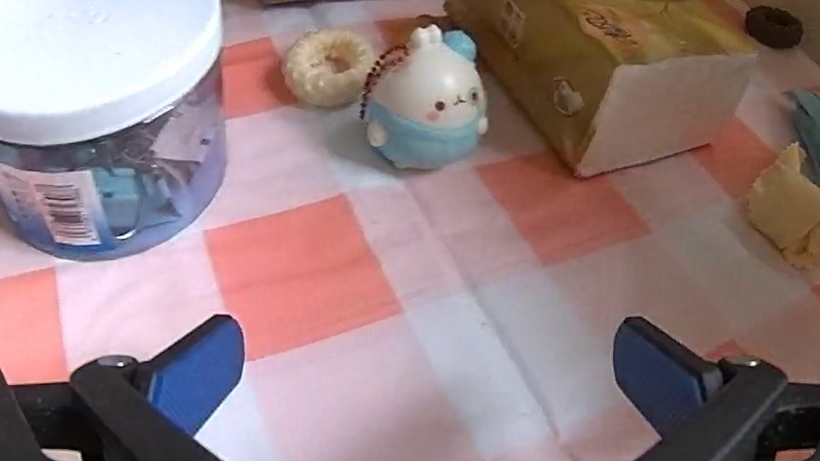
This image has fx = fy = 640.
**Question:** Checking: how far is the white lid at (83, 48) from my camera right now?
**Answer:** 17.3cm

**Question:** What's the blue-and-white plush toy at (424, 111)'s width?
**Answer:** 4.6cm

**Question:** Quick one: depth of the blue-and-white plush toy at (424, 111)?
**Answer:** 22.8cm

